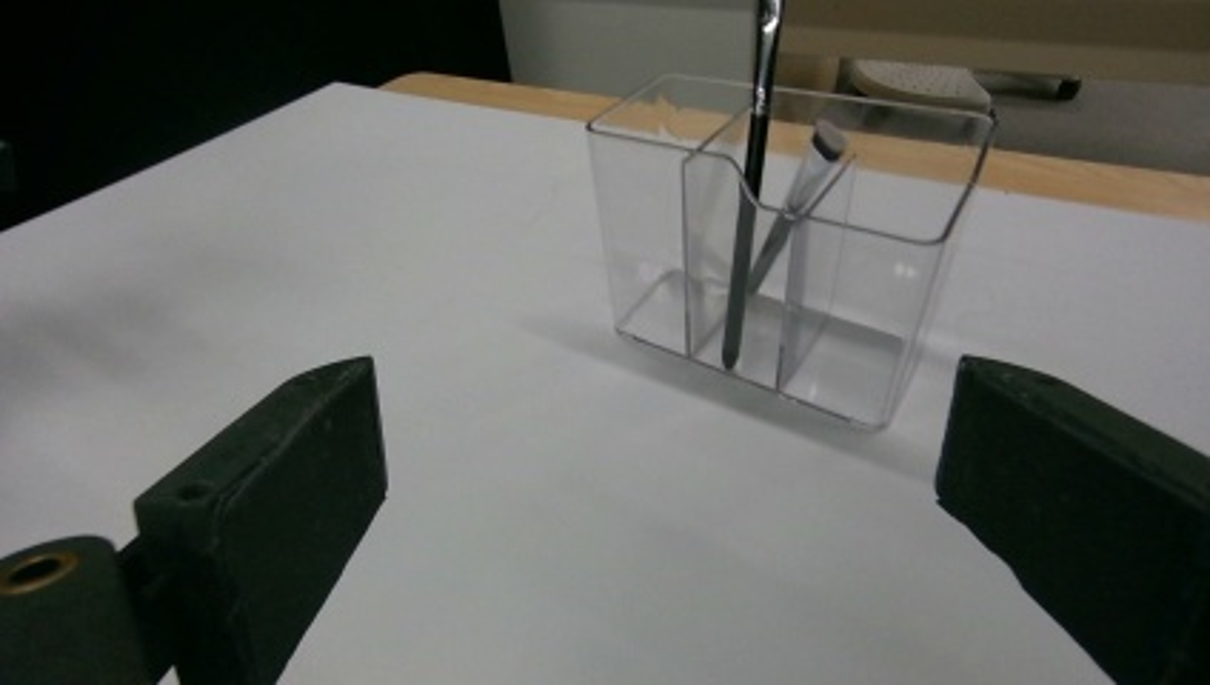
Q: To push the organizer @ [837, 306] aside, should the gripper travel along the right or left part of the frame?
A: right
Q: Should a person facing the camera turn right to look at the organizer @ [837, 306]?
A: no
